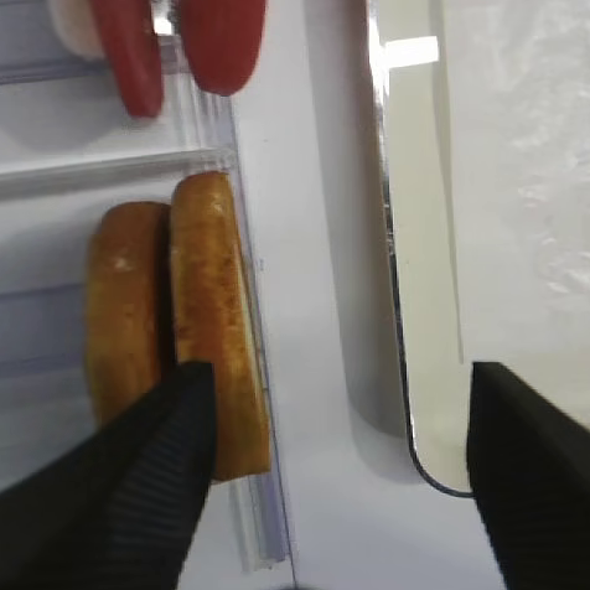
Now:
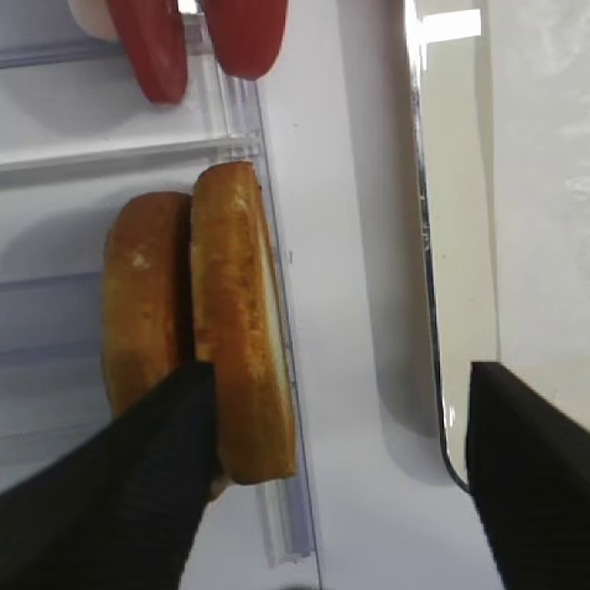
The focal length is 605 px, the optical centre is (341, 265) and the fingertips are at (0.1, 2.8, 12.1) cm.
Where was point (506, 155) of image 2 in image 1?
[463, 166]
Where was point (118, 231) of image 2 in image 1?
[100, 236]
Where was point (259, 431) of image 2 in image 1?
[236, 424]
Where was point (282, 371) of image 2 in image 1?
[255, 371]
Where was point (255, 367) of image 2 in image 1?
[234, 361]
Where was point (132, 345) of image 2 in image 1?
[114, 344]
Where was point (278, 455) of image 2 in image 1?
[254, 448]
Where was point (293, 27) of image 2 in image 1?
[266, 48]
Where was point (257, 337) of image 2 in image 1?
[235, 332]
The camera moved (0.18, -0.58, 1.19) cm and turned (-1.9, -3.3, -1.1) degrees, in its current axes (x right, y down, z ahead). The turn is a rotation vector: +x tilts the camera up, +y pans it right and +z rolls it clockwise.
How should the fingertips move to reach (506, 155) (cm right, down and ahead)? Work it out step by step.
Match in image 1: (463, 166)
Lens distortion: small
With the camera's turn undone = (463, 166) rotated by (1.9, 3.3, 1.1) degrees = (503, 147)
Parallax in y = 147 - 155 = -8 px, too small to triangulate
Estimated depth ≈ 24.2 cm
Right of the camera = (x - centre x) * depth / focal length = (506 - 341) * 24.2 / 605 = 6.6 cm
Down from the camera = (y - centre y) * depth / focal length = (155 - 265) * 24.2 / 605 = -4.4 cm
From the fingertips = (right, down, depth) - fingertips = (6.6, -4.4, 24.2) - (0.1, 2.8, 12.1) = (6.5, -7.2, 12.1) cm
Between the fingers? no
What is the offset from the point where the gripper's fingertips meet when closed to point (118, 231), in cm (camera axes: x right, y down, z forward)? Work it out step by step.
Match in image 1: (100, 236)
Lens distortion: small
With the camera's turn undone = (100, 236) rotated by (1.9, 3.3, 1.1) degrees = (140, 212)
Parallax in x = 140 - 118 = 22 px
Pixels from centre = 140 - 341 = -201 px
Depth = (focal length * move right - pixels from centre * move ahead) / parallax = (605 * 0.18 - (-201) * 1.19) / 22 = (108.9 - (-239.19)) / 22 = 348.09 / 22 = 15.8 cm
Right of the camera = (x - centre x) * depth / focal length = (118 - 341) * 15.8 / 605 = -5.8 cm
Down from the camera = (y - centre y) * depth / focal length = (231 - 265) * 15.8 / 605 = -0.9 cm
From the fingertips = (right, down, depth) - fingertips = (-5.8, -0.9, 15.8) - (0.1, 2.8, 12.1) = (-5.9, -3.7, 3.7) cm
Between the fingers? no
